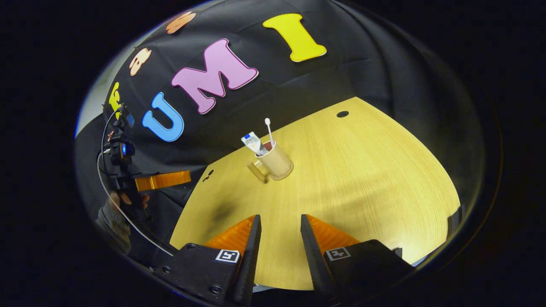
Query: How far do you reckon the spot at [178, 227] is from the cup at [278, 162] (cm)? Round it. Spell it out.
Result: sixty-nine centimetres
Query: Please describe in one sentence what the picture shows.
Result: A wide-angle view shows a two-fingered gripper facing a light wooden table that holds a beige cup with a toothbrush and a tube in it, with colourful letters on a dark backdrop behind.
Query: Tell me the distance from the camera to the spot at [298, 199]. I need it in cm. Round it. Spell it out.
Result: thirty-two centimetres
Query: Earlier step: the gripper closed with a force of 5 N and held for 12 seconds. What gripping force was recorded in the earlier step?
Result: 5 N
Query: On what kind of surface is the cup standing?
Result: A light wooden tabletop.
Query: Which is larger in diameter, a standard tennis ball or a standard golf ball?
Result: A standard tennis ball is larger in diameter than a standard golf ball.
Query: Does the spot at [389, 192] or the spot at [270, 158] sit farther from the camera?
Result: the spot at [270, 158]
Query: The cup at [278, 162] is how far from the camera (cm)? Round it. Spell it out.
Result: forty-one centimetres
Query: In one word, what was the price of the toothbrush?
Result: Unknown
